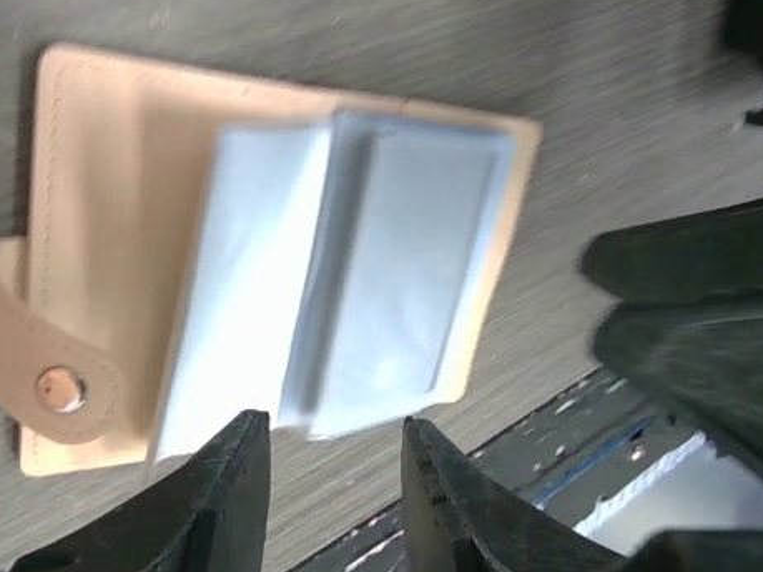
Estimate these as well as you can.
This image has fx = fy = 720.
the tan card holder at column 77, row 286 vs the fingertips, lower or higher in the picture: higher
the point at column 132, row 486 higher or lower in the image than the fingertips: lower
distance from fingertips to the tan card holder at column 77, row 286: 7.0 cm
